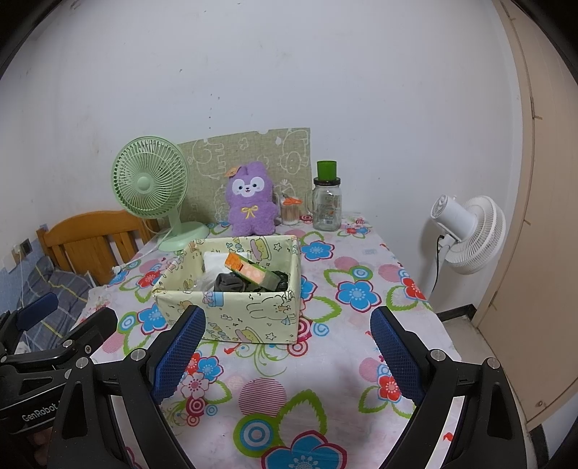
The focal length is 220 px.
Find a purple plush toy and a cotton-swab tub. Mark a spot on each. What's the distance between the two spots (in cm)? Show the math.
Purple plush toy: at (251, 204), depth ≈ 58.8 cm
Cotton-swab tub: at (291, 211), depth ≈ 64.7 cm
Gap in the image plane ≈ 10.9 cm
Depth gap = 64.7 - 58.8 = 5.9 cm
Straight-line distance = √(gap in the image plane² + depth gap²) = √(10.9² + 5.9²) = 12.4 cm
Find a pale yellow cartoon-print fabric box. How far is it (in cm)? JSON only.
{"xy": [249, 318], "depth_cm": 26.4}
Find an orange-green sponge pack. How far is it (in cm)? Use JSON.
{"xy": [251, 272], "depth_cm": 30.4}
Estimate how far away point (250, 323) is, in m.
0.269
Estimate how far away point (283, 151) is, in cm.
63.8
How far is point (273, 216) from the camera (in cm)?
61.2
